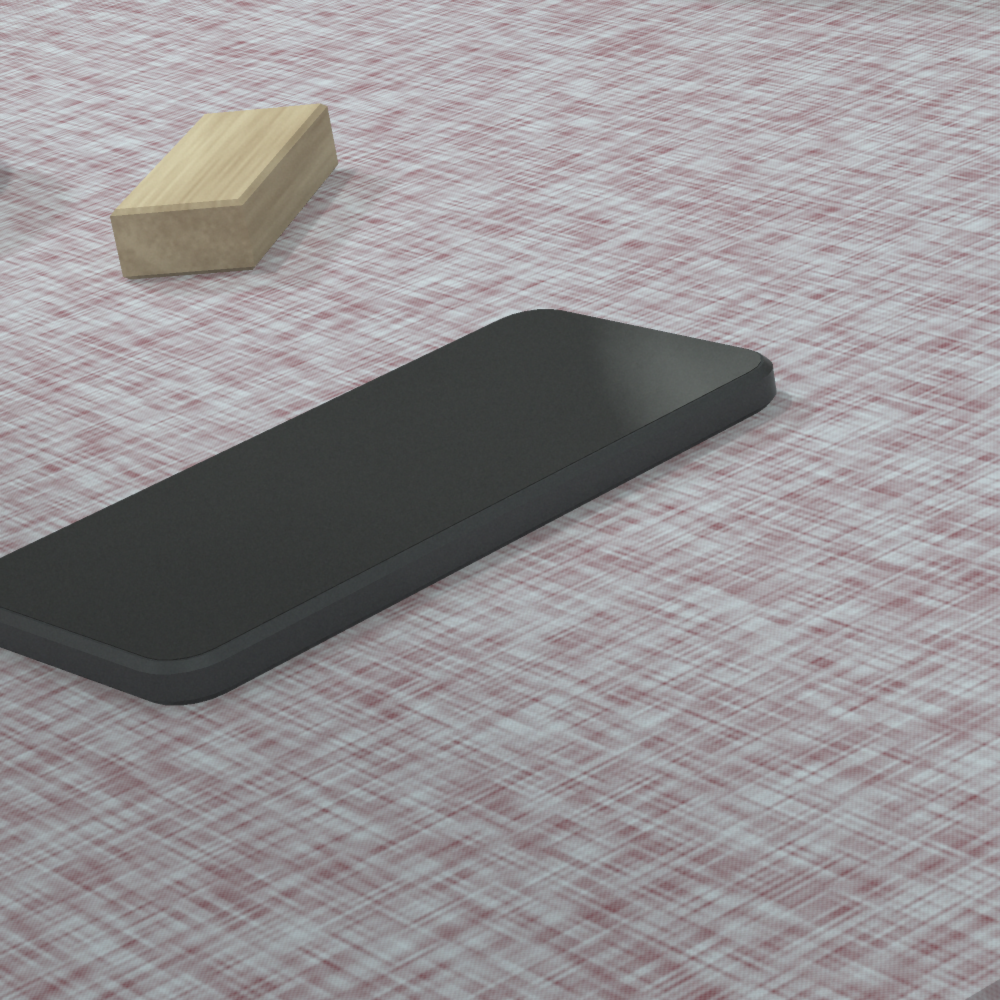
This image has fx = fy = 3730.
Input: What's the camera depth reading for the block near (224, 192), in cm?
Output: 80.9 centimetres
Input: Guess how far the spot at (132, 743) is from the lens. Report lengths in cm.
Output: 59.8 centimetres
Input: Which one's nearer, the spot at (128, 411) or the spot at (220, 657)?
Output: the spot at (220, 657)
